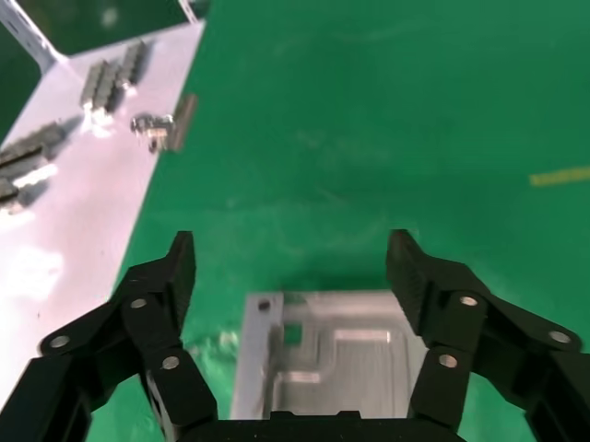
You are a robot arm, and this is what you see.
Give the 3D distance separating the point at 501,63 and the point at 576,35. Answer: 0.05 metres
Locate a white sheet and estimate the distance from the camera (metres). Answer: 29,267, 0.51 metres
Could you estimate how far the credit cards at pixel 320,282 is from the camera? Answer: This photo doesn't show any credit cards.
